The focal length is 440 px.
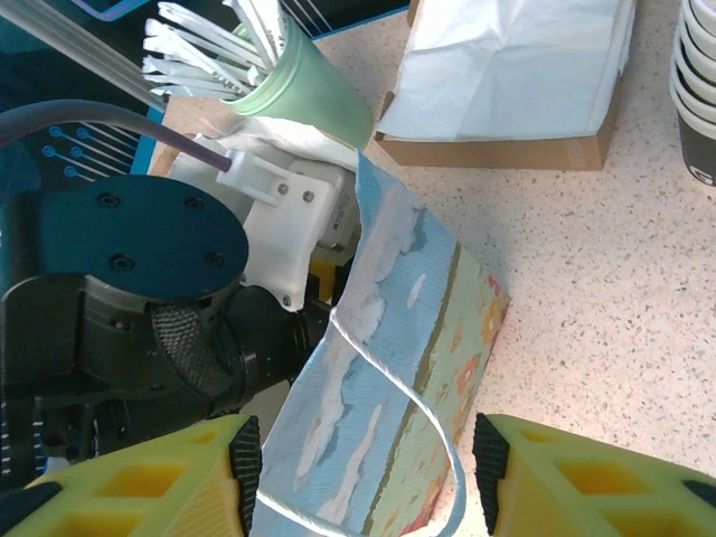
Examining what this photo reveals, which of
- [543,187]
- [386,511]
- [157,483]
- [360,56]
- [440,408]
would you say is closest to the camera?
[157,483]

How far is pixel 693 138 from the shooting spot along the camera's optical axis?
0.278 metres

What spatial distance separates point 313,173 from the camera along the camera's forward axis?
0.752 feet

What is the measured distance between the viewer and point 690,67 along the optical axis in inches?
9.09

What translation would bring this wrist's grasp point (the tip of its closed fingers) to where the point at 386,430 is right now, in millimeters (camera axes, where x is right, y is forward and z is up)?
(13, 145, -51)

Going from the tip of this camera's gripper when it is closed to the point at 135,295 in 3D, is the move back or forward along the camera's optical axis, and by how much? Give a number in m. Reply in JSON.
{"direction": "forward", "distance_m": 0.029}

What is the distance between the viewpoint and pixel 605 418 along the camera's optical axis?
0.327 meters

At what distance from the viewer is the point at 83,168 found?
77.7cm

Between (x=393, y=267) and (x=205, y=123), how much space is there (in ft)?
2.106

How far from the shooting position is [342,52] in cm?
59.3

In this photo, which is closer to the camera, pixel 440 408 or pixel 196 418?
pixel 196 418

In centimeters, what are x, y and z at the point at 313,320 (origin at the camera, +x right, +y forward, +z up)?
(-2.4, 23.3, -2.5)

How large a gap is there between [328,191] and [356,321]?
0.224ft

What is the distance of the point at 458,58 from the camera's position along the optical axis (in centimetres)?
42.9

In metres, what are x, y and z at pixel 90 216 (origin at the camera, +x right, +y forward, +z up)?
(-0.082, 0.133, 0.017)

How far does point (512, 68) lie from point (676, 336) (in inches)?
10.27

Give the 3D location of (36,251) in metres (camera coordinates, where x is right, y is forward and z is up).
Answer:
(-0.088, 0.118, 0.006)

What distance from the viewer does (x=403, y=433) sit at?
25.7 cm

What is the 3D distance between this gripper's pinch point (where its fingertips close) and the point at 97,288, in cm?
8.6

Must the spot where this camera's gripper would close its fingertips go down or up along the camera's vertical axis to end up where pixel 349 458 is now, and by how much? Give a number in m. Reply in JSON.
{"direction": "down", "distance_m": 0.057}

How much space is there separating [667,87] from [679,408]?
0.260 meters

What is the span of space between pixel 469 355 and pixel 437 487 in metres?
0.122

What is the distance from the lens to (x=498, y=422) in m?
0.083

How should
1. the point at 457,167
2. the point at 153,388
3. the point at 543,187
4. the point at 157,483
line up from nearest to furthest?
the point at 157,483 → the point at 153,388 → the point at 543,187 → the point at 457,167

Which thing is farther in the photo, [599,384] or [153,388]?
[599,384]

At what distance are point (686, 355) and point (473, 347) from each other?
15.0 cm

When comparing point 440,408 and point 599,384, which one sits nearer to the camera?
point 440,408
